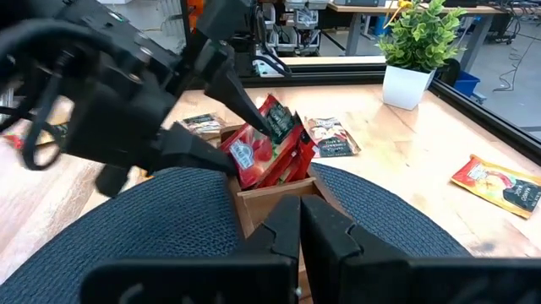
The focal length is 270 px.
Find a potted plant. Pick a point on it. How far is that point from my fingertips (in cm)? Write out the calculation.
Where the fingertips would meet: at (298, 199), depth: about 10.9 cm
Potted plant: at (418, 46), depth: about 40.2 cm
Forward = object depth - fingertip depth = 40.2 - 10.9 = 29.3 cm
Right of the fingertips: about 20.6 cm
Down from the fingertips: about -17.7 cm
Distance = sqrt(forward^2 + right^2 + down^2) = sqrt(29.3^2 + 20.6^2 + (-17.7)^2) = 40.0 cm
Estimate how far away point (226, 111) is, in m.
0.448
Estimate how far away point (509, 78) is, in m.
2.879
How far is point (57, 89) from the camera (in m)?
0.151
